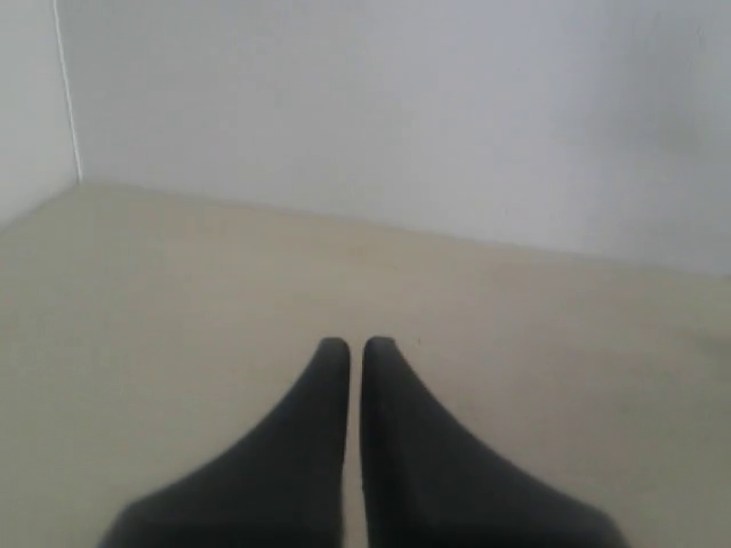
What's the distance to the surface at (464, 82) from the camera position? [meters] 0.609 meters.
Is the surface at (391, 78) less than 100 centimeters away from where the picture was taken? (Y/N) Y.
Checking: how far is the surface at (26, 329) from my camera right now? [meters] 0.486 meters.
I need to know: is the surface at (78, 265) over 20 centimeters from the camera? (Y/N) Y.
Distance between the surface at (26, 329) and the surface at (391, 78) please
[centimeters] 43.0 centimeters.
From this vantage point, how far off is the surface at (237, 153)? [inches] 27.6 inches.
